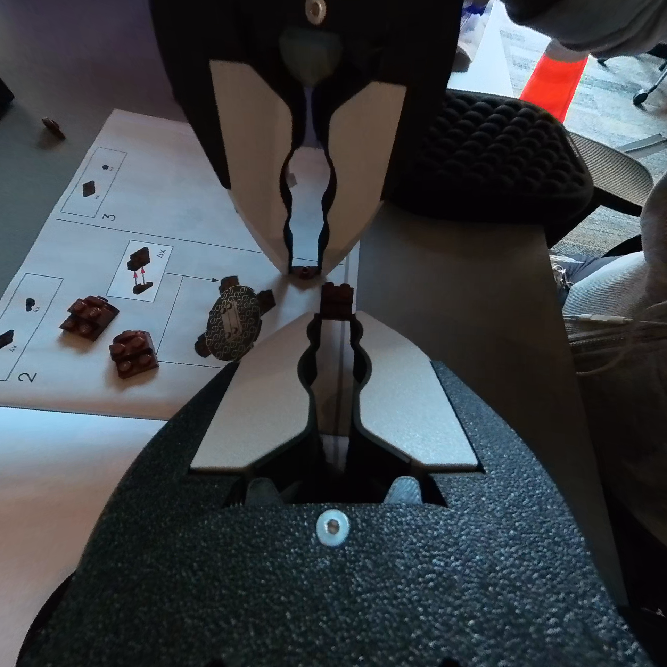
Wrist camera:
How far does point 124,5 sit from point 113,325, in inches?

Approximately 11.6 in.

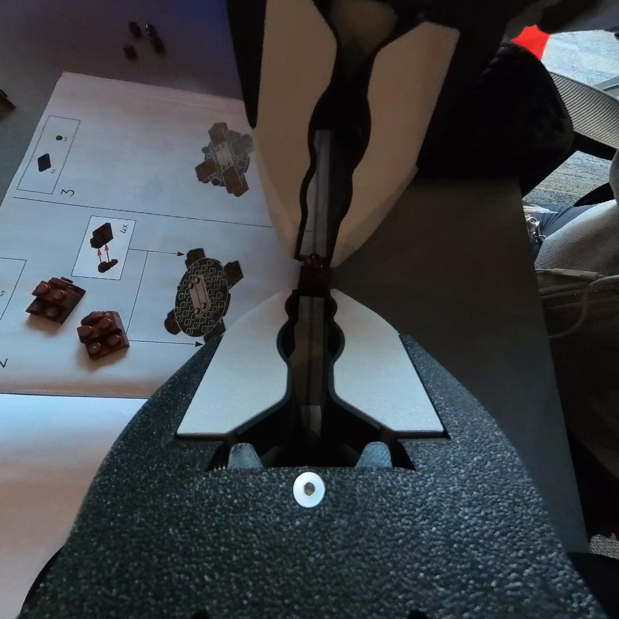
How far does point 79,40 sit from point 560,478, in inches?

Approximately 15.8 in.

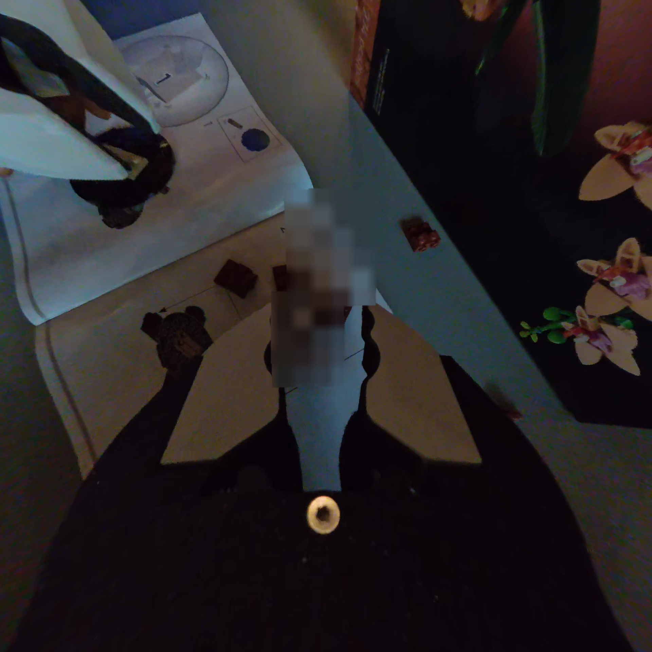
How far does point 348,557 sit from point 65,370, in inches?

Approximately 6.8 in.

